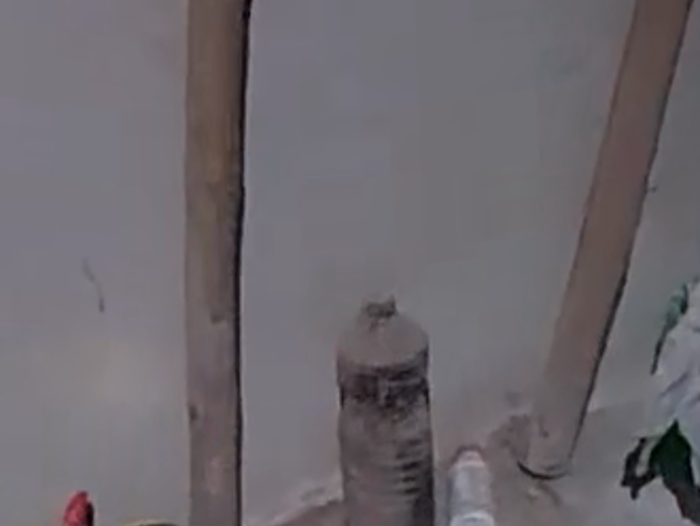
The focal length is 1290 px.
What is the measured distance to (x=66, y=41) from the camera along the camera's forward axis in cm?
113.6

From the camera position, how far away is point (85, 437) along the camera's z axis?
4.328 feet

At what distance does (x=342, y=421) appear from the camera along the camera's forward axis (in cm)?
139.8

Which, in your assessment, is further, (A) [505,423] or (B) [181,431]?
(A) [505,423]

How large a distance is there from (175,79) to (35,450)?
429 millimetres

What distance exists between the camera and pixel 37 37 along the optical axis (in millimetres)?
1145

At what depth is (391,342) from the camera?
131.2 cm

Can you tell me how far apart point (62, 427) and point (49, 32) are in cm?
40.0

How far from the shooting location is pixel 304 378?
1.394 metres

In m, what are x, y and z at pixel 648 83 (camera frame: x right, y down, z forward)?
(0.337, -0.203, 1.441)

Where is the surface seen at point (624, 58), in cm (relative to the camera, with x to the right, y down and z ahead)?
(30.1, -22.4, 139.5)

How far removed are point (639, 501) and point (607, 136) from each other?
0.424 m

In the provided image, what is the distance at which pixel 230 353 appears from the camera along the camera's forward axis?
1399 mm

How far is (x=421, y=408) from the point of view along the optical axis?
135.1cm

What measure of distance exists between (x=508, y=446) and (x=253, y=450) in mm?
349

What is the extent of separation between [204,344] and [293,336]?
3.70 inches

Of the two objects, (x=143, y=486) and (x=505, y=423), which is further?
(x=505, y=423)

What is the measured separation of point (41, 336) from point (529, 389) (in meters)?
0.632

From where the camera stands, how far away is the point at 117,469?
4.434ft

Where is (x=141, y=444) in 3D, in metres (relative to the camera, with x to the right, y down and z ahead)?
(-0.211, 0.184, 1.336)
